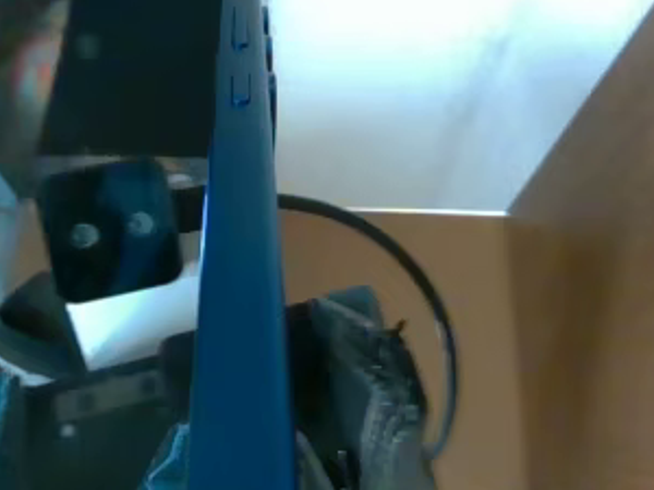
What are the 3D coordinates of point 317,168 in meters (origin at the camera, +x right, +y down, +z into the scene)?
(-0.016, -0.108, 1.000)

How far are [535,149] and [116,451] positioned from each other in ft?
2.641

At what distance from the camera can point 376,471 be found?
0.192m

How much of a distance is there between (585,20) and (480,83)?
13.5 centimetres

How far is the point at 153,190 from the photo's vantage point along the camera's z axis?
22.8cm

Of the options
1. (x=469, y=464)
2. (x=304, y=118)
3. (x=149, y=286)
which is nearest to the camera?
(x=149, y=286)

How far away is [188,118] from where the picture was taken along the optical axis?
3.284 ft

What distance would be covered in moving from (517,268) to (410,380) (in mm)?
918

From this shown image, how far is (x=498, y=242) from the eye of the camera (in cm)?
109.9

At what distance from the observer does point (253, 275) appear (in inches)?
3.58

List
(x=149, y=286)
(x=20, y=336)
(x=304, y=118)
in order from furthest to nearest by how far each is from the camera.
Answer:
(x=304, y=118) → (x=20, y=336) → (x=149, y=286)

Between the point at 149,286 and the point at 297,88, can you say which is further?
the point at 297,88

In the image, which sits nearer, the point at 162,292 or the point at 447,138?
the point at 162,292

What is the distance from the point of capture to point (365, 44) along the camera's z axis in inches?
29.61

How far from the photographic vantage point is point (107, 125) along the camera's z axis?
1.023 m

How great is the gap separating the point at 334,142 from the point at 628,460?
0.491m

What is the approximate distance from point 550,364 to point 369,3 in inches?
19.58

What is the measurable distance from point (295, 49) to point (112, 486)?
617mm

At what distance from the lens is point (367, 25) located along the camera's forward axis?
28.46 inches

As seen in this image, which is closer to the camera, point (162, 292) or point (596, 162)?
point (162, 292)

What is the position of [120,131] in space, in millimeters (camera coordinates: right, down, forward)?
(-312, -171, 1038)

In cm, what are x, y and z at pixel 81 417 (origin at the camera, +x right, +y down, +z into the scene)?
(-7.7, 5.4, 21.8)

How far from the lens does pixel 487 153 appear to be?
94.6 centimetres
